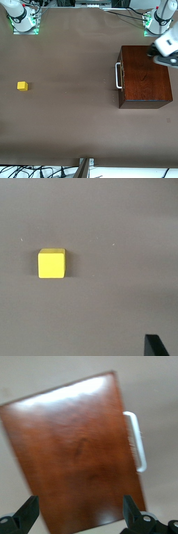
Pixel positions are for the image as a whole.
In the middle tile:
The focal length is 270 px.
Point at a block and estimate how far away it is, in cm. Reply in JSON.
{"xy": [51, 263], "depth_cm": 52.0}
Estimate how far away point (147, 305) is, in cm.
58.6
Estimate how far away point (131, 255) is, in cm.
56.6
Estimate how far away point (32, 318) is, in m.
0.597
